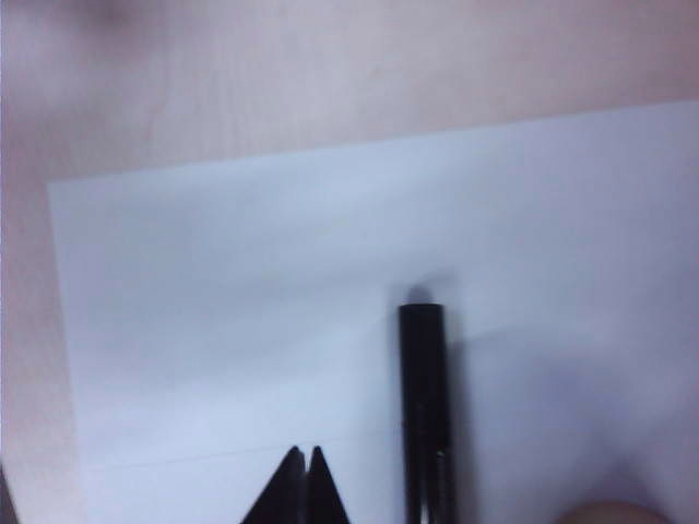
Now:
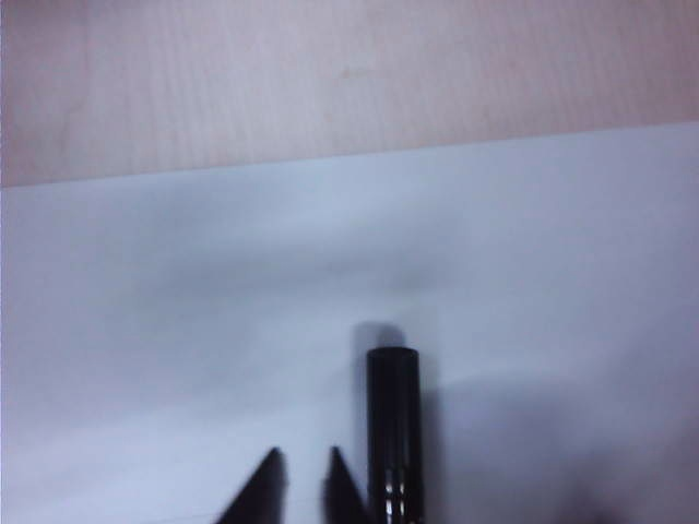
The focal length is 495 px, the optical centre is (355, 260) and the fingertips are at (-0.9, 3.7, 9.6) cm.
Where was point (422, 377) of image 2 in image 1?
[448, 329]
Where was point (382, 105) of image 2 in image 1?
[408, 96]
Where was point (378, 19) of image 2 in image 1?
[403, 23]
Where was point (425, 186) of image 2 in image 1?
[448, 164]
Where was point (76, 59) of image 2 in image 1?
[158, 70]
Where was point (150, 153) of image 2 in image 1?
[217, 145]
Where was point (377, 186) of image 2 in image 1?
[406, 165]
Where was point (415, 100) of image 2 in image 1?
[437, 92]
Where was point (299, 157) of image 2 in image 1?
[339, 143]
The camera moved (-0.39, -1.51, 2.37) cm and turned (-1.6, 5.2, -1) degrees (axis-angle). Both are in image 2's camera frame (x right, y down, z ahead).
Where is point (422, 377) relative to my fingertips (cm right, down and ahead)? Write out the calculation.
Match in image 1: (448, 329)
Lens distortion: small
Without the rotation = (448, 329) rotated by (1.6, -5.2, 1) degrees = (401, 315)
Shift in y = 315 - 377 = -62 px
Pixels from centre = 315 - 260 = 55 px
Depth = (focal length * move down - pixels from centre * move ahead) / shift = (495 * (-1.51) - 55 * 2.37) / (-62) = (-747.45 - 130.35) / (-62) = -877.8 / (-62) = 14.2 cm
Right of the camera = (x - centre x) * depth / focal length = (422 - 355) * 14.2 / 495 = 1.9 cm
Down from the camera = (y - centre y) * depth / focal length = (377 - 260) * 14.2 / 495 = 3.4 cm
From the fingertips = (right, down, depth) - fingertips = (1.9, 3.4, 14.2) - (-0.9, 3.7, 9.6) = (2.8, -0.3, 4.6) cm
Between the fingers? no
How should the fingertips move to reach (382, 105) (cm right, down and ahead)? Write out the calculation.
Match in image 1: (408, 96)
Lens distortion: small
Without the rotation = (408, 96) rotated by (1.6, -5.2, 1) degrees = (366, 82)
Shift in y = 82 - 105 = -23 px
Pixels from centre = 82 - 260 = -178 px
Depth = (focal length * move down - pixels from centre * move ahead) / shift = (495 * (-1.51) - (-178) * 2.37) / (-23) = (-747.45 - (-421.86)) / (-23) = -325.59 / (-23) = 14.2 cm
Right of the camera = (x - centre x) * depth / focal length = (382 - 355) * 14.2 / 495 = 0.8 cm
Down from the camera = (y - centre y) * depth / focal length = (105 - 260) * 14.2 / 495 = -4.4 cm
From the fingertips = (right, down, depth) - fingertips = (0.8, -4.4, 14.2) - (-0.9, 3.7, 9.6) = (1.7, -8.1, 4.6) cm
Between the fingers? no
